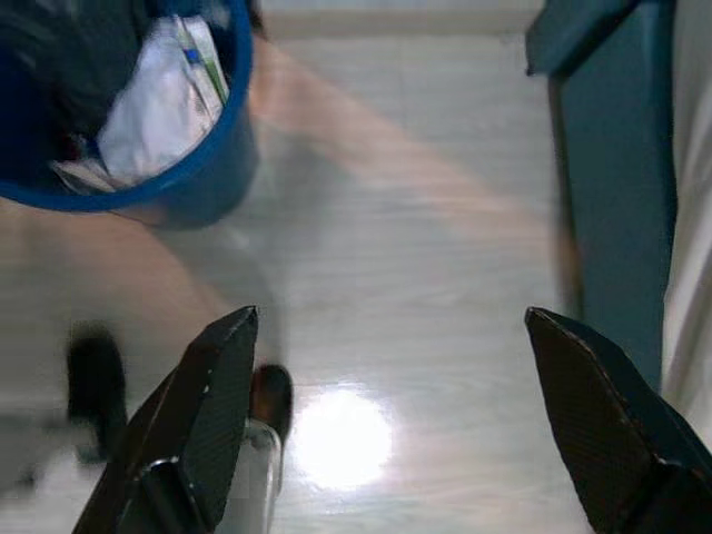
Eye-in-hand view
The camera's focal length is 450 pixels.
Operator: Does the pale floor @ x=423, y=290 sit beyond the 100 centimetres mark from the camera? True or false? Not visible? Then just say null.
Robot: false
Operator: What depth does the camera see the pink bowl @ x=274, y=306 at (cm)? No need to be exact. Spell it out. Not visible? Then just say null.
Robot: null
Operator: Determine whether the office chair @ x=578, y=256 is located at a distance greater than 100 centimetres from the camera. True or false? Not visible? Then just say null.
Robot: null
